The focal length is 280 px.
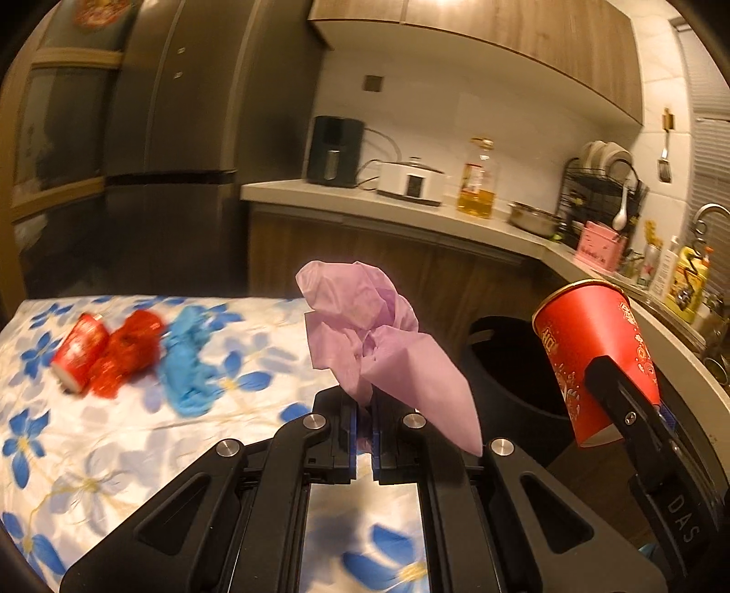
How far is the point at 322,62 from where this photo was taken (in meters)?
1.02

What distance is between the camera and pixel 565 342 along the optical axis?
0.393 feet

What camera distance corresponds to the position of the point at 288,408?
0.27 metres

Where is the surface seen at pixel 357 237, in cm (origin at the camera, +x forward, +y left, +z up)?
(83.4, 1.6, 18.2)

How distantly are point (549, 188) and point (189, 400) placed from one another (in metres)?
1.58

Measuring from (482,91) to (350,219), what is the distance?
3.241ft

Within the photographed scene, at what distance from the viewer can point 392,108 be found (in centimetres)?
110.3

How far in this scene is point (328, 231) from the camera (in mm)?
839

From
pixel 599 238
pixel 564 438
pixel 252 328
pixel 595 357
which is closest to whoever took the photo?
pixel 595 357

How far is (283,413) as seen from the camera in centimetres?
26.1

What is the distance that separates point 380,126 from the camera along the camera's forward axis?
114.3cm

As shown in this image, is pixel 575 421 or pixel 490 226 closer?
pixel 575 421

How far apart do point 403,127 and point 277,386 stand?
49.49 inches

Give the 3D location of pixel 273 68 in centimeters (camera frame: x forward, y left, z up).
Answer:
(68.2, 30.4, 78.0)

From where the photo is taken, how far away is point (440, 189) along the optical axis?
3.308 ft

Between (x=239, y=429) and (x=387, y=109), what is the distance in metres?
1.36

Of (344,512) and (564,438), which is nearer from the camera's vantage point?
(344,512)

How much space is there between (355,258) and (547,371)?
0.63m

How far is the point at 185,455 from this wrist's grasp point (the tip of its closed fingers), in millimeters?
197

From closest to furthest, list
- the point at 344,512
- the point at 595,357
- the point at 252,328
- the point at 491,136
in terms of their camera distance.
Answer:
the point at 595,357
the point at 344,512
the point at 252,328
the point at 491,136

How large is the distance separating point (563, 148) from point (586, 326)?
1.50 meters

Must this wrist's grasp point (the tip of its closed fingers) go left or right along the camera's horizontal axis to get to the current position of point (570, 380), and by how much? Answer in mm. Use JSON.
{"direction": "right", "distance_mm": 105}

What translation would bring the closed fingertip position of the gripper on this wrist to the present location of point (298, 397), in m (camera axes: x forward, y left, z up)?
(0.162, 0.071, -0.075)

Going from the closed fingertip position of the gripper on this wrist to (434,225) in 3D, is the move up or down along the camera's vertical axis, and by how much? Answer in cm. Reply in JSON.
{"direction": "up", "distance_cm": 24.5}

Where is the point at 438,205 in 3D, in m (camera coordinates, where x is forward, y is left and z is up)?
(1.037, -0.293, 0.364)

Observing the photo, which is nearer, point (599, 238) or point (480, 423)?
point (480, 423)

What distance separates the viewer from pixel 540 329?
0.14 meters
